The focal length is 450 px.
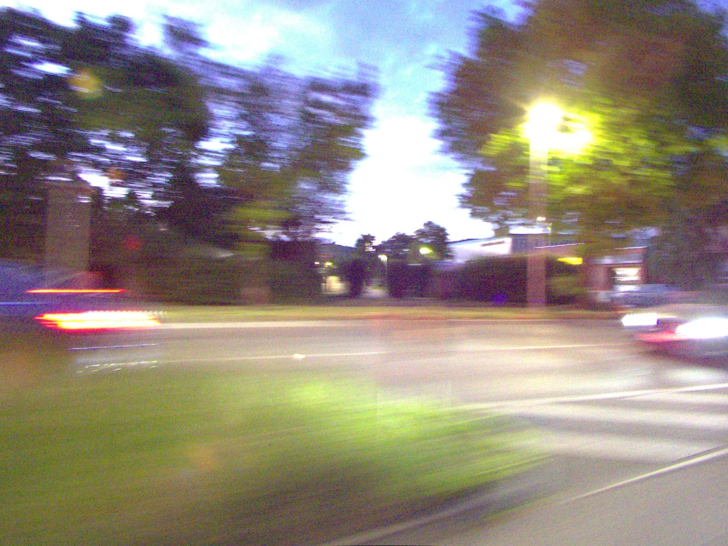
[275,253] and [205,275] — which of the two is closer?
[205,275]

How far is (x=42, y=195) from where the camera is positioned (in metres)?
18.4

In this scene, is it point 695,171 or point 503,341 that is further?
point 695,171

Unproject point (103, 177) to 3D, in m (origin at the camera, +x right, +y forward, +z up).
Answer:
(-14.18, 25.27, 5.01)

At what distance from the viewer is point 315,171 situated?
12913 mm

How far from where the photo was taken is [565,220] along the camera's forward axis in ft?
51.5

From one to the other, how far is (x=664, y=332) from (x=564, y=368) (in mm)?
3054

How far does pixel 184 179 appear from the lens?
18.9m

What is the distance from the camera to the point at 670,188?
1380 cm

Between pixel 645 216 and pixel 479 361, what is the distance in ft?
34.9

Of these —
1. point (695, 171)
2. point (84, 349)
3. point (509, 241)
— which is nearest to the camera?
point (84, 349)

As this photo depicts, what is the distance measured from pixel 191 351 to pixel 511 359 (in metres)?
5.30

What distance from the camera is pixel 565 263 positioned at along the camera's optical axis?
71.1ft

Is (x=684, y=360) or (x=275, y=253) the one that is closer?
(x=684, y=360)

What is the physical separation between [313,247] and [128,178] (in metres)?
11.3

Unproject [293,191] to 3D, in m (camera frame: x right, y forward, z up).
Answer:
(-2.20, 14.15, 2.44)

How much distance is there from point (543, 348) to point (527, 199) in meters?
8.99

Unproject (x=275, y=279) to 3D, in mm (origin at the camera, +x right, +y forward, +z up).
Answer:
(-3382, 17476, -234)

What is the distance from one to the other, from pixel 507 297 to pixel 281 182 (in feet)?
44.4

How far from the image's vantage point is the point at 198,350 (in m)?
7.64

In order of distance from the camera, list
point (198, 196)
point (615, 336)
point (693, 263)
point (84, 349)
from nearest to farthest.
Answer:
1. point (84, 349)
2. point (615, 336)
3. point (198, 196)
4. point (693, 263)

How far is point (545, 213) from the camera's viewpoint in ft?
50.5

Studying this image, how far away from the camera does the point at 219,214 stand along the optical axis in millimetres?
18815
